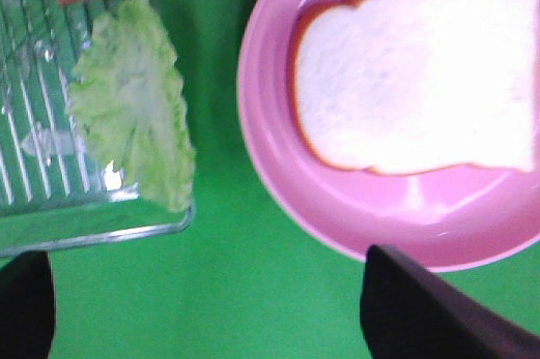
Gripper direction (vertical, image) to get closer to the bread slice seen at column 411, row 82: up.
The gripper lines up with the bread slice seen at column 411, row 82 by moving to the right.
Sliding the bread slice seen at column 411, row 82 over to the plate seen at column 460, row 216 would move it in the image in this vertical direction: down.
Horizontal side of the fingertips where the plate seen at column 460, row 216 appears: right
